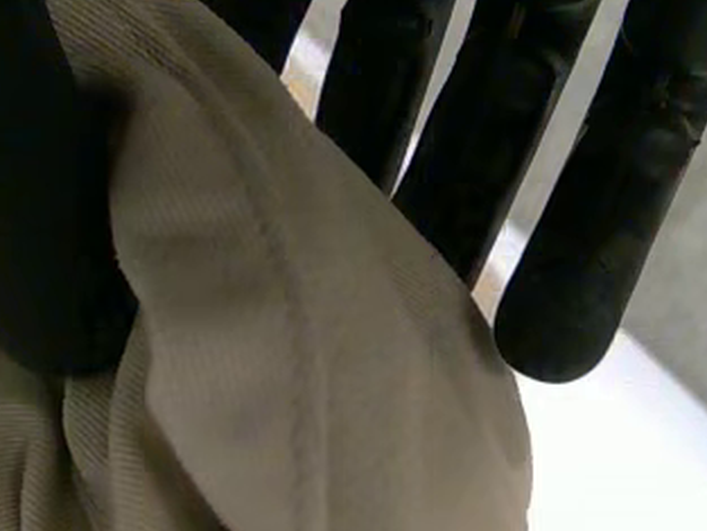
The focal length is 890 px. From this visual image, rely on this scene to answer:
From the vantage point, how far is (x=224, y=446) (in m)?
0.09

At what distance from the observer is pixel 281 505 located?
85 mm

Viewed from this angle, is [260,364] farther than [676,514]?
No

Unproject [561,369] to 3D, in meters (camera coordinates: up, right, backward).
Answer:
(-0.014, 0.027, -0.118)

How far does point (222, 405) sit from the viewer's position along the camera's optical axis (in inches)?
3.31

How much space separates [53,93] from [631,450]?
1.211 feet

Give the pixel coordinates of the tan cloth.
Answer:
[247, 502]

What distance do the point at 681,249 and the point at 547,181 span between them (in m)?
0.11

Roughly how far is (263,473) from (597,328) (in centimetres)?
5.3

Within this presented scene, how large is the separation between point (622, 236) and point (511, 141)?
21mm

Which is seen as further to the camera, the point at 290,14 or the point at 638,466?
the point at 638,466

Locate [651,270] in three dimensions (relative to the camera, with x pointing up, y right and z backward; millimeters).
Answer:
(-5, 202, -626)

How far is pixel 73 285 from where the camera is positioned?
0.289ft

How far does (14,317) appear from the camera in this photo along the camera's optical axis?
88 millimetres

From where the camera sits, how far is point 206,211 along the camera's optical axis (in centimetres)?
8.5

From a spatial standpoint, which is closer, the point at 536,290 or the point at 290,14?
the point at 536,290

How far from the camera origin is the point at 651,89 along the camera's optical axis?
0.379 ft

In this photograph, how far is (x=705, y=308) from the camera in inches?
23.80
